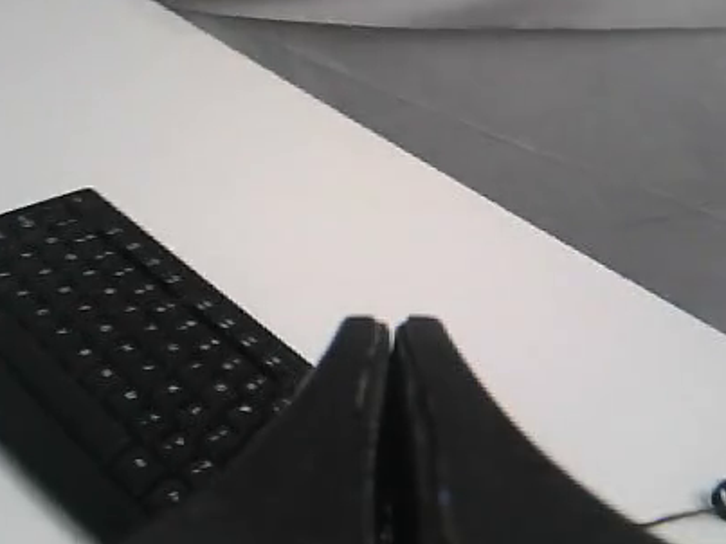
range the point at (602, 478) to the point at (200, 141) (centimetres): 39.8
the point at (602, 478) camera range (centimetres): 52.4
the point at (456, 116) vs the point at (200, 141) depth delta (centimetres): 55.2
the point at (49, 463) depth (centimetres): 42.7
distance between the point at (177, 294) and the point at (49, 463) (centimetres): 12.7
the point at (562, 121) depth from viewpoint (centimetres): 118.9
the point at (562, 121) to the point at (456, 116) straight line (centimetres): 15.9
